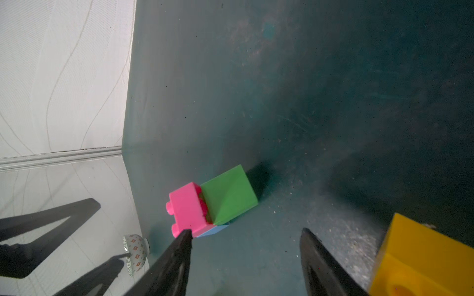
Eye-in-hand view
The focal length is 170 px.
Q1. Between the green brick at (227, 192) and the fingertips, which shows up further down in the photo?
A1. The fingertips.

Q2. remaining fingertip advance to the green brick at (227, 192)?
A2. About 1.7in.

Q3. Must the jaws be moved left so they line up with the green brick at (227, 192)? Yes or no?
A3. Yes.

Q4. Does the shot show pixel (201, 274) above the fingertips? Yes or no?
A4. No.

